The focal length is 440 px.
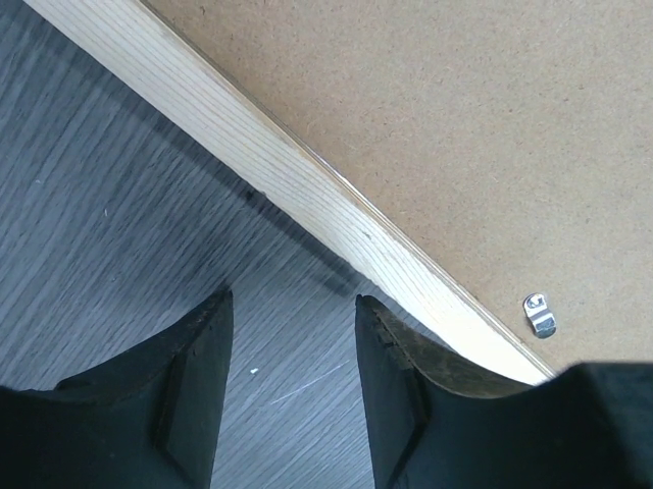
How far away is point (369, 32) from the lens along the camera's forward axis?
0.113 metres

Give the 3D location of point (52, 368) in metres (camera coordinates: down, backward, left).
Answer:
(0.043, -0.147, 0.096)

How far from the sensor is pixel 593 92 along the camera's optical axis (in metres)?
0.132

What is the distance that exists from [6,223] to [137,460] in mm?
96

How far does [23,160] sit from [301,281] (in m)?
0.090

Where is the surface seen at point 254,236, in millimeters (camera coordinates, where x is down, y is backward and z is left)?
(-2, -140, 23)

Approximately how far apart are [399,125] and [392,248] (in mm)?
34

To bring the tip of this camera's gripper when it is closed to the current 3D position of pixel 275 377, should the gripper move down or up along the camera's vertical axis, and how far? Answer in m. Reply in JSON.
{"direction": "down", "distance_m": 0.033}

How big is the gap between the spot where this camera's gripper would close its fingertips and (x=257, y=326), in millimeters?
19

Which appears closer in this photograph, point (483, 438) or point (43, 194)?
point (483, 438)

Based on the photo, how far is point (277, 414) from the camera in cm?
18.0

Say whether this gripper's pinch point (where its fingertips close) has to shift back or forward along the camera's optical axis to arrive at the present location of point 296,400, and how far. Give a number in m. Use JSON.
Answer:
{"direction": "forward", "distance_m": 0.029}

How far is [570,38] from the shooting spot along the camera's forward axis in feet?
0.404

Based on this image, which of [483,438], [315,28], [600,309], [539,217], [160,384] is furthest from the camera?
[600,309]

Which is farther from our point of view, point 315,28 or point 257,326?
point 257,326

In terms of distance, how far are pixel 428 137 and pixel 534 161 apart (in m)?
0.036

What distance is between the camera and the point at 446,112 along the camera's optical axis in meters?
0.126

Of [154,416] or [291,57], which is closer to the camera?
[154,416]

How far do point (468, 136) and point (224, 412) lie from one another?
0.443 feet

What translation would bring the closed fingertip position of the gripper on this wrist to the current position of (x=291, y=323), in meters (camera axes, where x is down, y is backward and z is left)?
(0.010, -0.010, 0.001)

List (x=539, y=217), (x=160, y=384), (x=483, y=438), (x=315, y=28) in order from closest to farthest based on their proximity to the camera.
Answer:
(x=483, y=438), (x=160, y=384), (x=315, y=28), (x=539, y=217)

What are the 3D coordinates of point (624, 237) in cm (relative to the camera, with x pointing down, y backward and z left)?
(-0.2, -16.1, -10.5)

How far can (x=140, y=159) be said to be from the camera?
0.121 meters

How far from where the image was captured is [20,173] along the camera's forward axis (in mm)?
116

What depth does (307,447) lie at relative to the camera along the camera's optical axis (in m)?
0.193

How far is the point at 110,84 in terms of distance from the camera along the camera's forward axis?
0.111 m

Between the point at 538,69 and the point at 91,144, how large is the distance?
0.409ft
